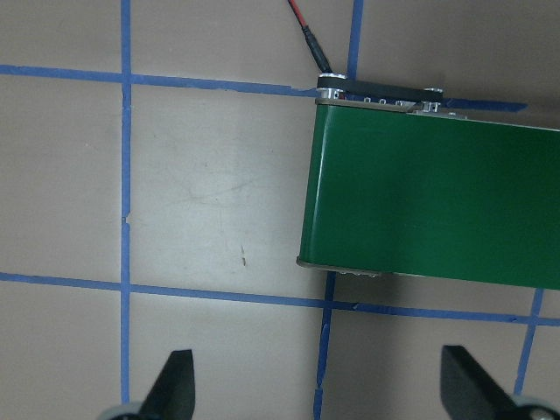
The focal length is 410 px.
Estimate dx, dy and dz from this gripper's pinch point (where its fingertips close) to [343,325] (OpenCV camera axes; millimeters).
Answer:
(60, 77, 322)

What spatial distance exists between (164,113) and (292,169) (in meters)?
0.151

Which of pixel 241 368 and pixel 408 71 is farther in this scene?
pixel 241 368

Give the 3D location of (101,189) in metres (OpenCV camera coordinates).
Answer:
(-0.204, -0.025, 0.458)

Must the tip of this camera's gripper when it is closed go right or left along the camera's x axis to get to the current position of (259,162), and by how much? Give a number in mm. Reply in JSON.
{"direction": "left", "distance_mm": 38}

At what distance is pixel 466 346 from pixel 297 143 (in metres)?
0.313

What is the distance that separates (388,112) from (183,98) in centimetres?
21.7

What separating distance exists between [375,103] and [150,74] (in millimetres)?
239

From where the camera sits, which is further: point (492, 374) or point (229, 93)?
point (492, 374)

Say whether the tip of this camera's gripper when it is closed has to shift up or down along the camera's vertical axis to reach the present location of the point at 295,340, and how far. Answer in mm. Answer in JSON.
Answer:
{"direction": "down", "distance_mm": 98}

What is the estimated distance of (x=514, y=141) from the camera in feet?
1.199

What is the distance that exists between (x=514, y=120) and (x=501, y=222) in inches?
4.95

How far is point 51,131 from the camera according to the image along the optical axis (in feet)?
1.465

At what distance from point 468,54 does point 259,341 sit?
394mm

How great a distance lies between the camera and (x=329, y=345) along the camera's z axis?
48.8cm

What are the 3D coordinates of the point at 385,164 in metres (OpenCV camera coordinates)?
(0.094, -0.043, 0.372)

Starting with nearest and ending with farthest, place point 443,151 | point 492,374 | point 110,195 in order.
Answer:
1. point 443,151
2. point 110,195
3. point 492,374

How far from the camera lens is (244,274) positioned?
474 millimetres

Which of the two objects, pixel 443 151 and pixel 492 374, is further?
pixel 492 374

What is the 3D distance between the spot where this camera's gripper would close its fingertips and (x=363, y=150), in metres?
0.246

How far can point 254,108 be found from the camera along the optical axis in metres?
0.436

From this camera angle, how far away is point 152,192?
1.500 ft

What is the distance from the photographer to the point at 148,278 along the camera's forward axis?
1.570 feet

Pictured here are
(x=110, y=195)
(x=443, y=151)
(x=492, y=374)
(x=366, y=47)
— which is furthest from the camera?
(x=492, y=374)

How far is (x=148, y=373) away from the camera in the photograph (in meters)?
0.503

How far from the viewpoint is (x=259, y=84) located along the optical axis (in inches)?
16.95

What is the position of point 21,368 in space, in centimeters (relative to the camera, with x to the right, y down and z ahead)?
(-32.8, 19.8, 50.7)
